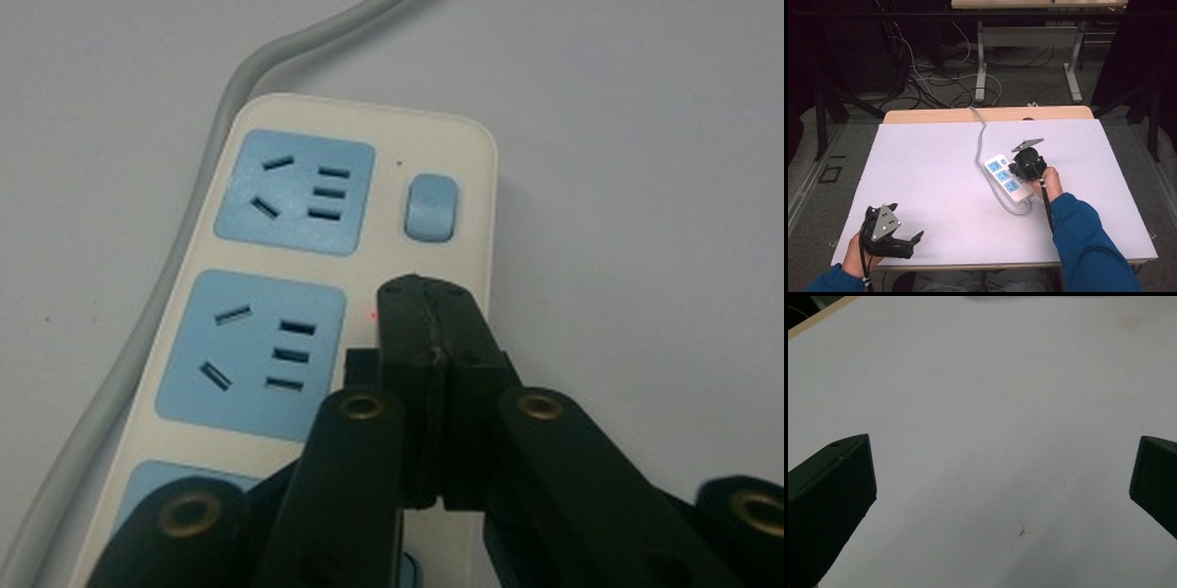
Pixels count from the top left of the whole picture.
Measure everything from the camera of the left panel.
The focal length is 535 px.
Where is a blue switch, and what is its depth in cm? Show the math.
Pixel: (432, 206)
Endpoints: (407, 208), (457, 208)
Size in the image = 457 - 407 = 50 px
True size ≈ 1.1 cm
Distance from the camera = focal length · true size / size in the image = 535 · 1.1 / 50 = 11.8 cm
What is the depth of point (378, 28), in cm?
19.6
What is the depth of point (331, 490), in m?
0.056
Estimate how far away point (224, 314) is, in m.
0.114
